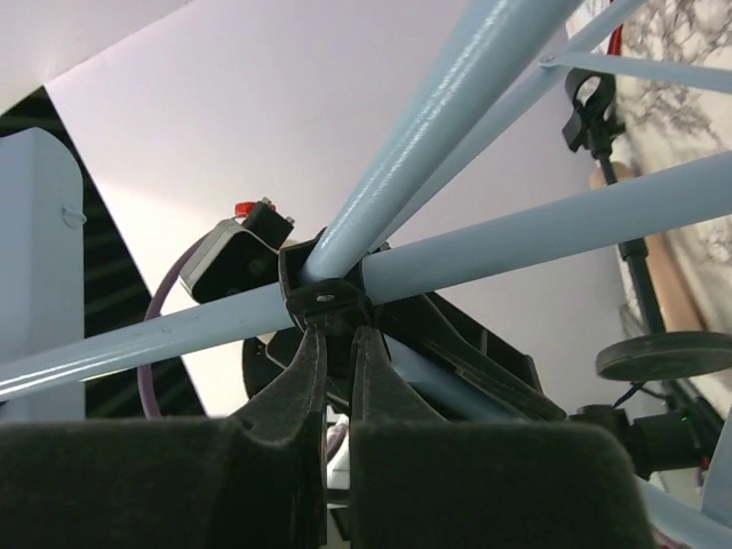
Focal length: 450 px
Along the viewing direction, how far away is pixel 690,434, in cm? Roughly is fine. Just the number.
50
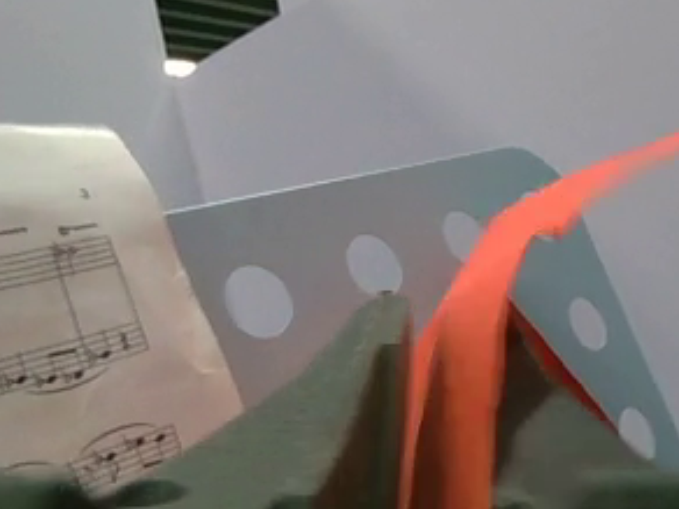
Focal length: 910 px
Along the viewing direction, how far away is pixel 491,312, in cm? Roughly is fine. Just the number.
13
